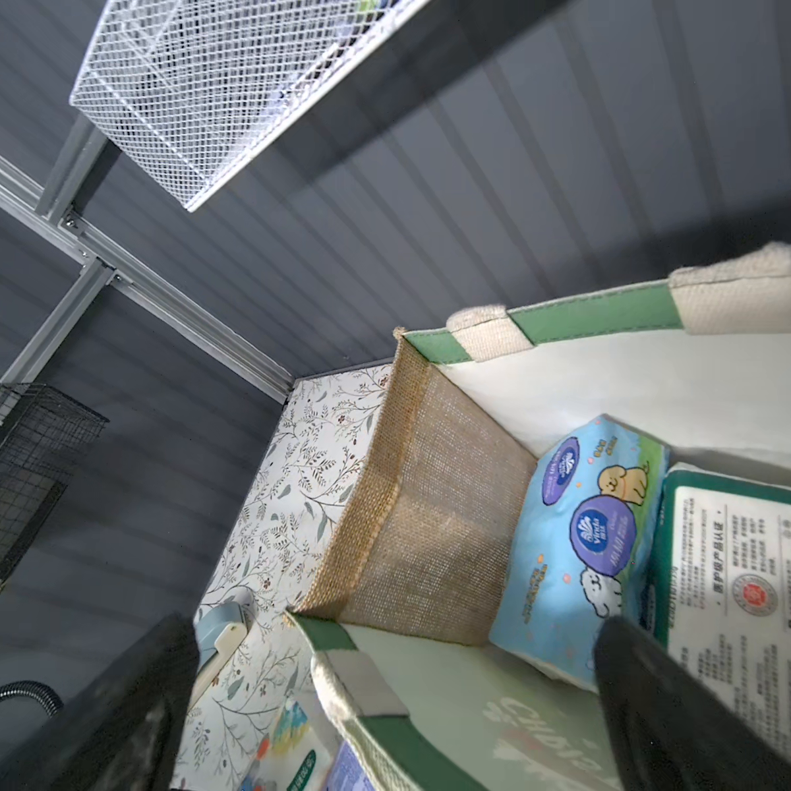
The physical width of the cartoon-printed white tissue pack at (592, 498) comes out to 8 cm.
In camera coordinates, the cartoon-printed white tissue pack at (592, 498) has a depth of 25 cm.
